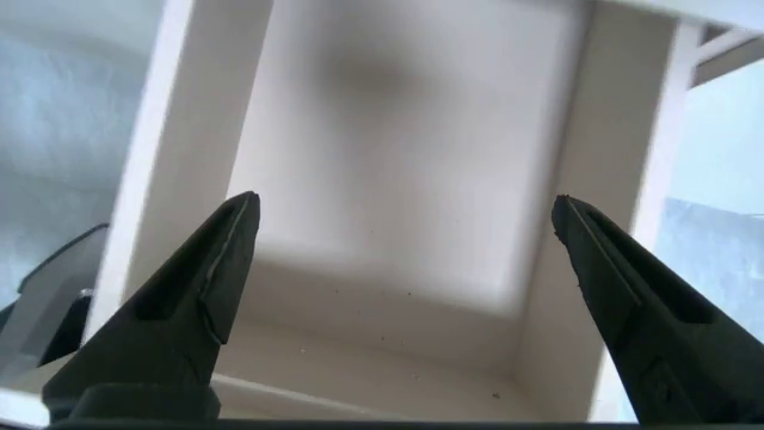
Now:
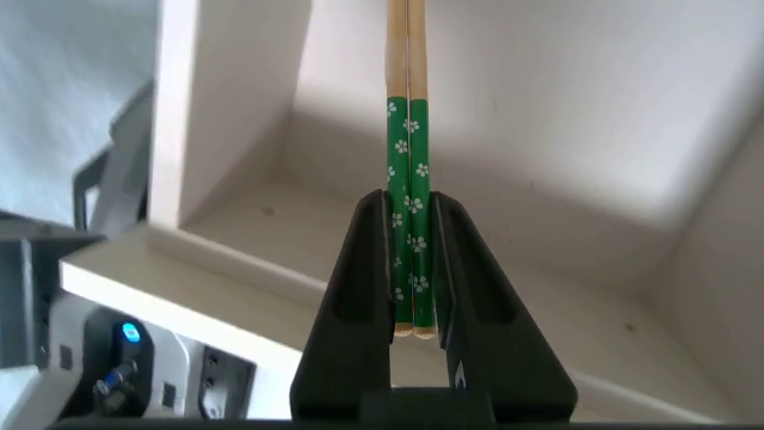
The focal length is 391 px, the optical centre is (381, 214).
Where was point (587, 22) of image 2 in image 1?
[426, 175]
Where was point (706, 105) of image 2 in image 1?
[514, 225]
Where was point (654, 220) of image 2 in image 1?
[502, 312]
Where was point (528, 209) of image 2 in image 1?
[408, 314]
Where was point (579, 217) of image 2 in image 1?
[449, 316]
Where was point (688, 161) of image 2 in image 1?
[513, 265]
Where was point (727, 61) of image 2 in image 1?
[517, 197]
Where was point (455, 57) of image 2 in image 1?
[337, 202]
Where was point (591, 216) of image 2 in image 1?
[457, 314]
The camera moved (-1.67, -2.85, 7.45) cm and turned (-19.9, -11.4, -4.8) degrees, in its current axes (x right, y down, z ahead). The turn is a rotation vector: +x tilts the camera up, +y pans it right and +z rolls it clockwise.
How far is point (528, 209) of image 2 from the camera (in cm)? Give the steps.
Match in image 1: (408, 314)
Lens distortion: small
With the camera's turn undone = (408, 314) rotated by (19.9, 11.4, 4.8) degrees = (484, 182)
Shift in x = 484 − 528 = -44 px
Pixels from centre = 484 − 381 = 103 px
Depth = (focal length × move right − pixels from centre × move ahead) / shift = (391 × (-1.67) − 103 × 7.45) / (-44) = (-652.97 − 767.35) / (-44) = -1420.32 / (-44) = 32.3 cm
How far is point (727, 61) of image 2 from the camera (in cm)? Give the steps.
Match in image 1: (517, 197)
Lens distortion: small
With the camera's turn undone = (517, 197) rotated by (19.9, 11.4, 4.8) degrees = (636, 61)
Shift in x = 636 − 727 = -91 px
Pixels from centre = 636 − 381 = 255 px
Depth = (focal length × move right − pixels from centre × move ahead) / shift = (391 × (-1.67) − 255 × 7.45) / (-91) = (-652.97 − 1899.75) / (-91) = -2552.72 / (-91) = 28.1 cm
